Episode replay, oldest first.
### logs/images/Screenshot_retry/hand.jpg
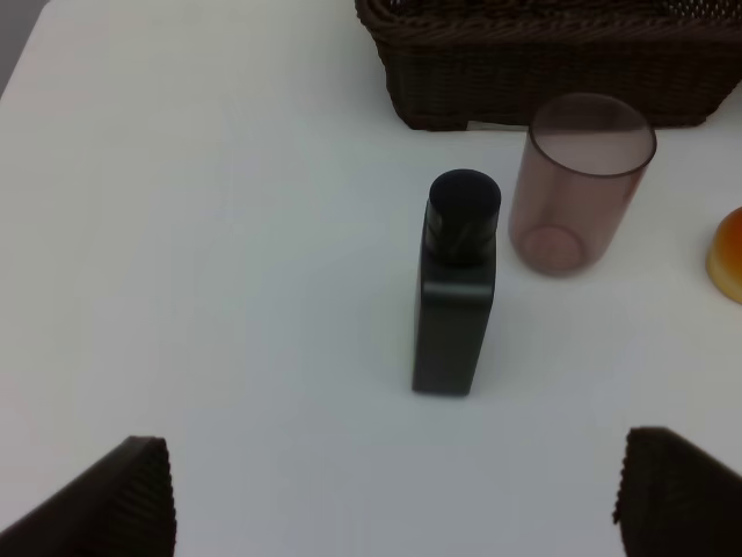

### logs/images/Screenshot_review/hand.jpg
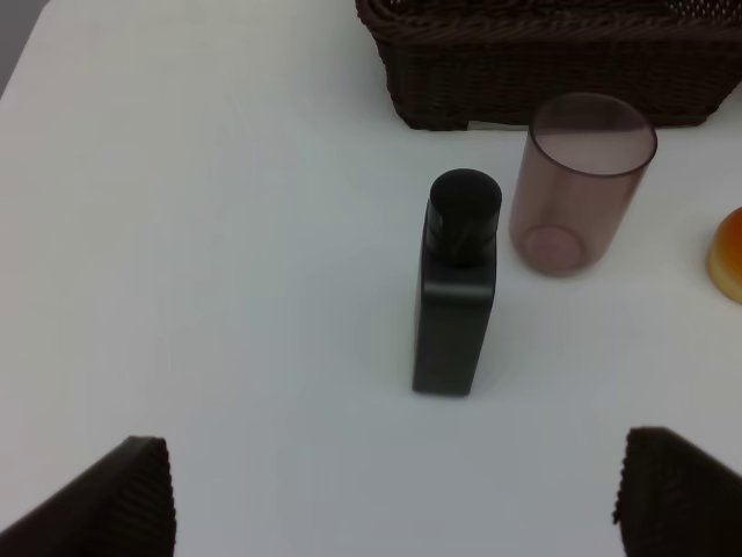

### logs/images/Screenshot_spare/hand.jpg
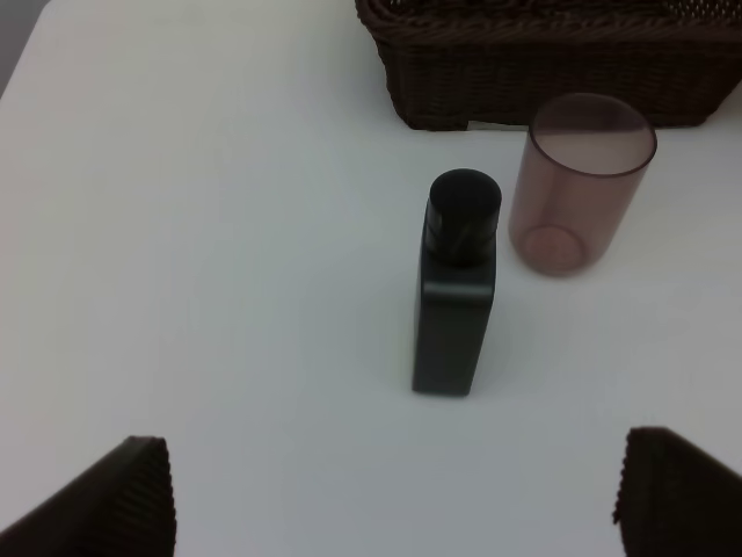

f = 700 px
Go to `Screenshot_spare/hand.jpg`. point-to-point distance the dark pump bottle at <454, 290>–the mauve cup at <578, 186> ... 10.2 centimeters
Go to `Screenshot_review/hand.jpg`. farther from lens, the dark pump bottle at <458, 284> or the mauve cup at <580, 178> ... the mauve cup
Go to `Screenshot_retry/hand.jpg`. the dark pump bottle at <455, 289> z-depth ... 31.3 centimeters
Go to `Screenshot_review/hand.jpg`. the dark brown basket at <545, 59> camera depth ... 44.5 centimeters
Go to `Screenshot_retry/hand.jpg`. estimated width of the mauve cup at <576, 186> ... 6.2 centimeters
